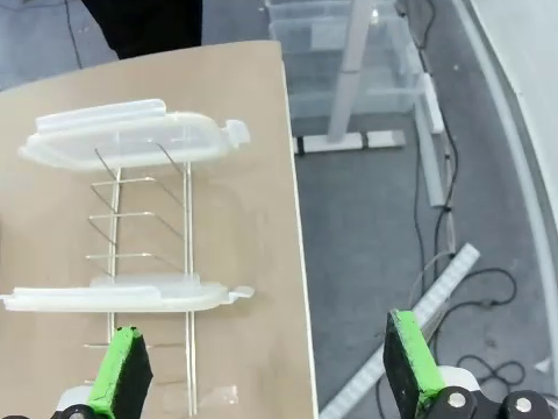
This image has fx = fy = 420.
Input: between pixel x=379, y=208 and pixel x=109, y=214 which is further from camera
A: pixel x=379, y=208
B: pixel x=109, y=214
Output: A: pixel x=379, y=208
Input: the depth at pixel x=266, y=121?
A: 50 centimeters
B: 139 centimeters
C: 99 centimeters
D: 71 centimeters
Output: A: 50 centimeters
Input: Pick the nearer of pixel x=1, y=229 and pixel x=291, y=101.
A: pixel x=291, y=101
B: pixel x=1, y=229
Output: B: pixel x=1, y=229
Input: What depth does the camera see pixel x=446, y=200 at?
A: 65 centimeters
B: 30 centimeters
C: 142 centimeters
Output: C: 142 centimeters
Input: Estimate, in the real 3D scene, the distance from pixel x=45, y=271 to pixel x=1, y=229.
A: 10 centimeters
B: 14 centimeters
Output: A: 10 centimeters
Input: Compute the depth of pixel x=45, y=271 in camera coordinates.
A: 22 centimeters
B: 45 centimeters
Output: B: 45 centimeters
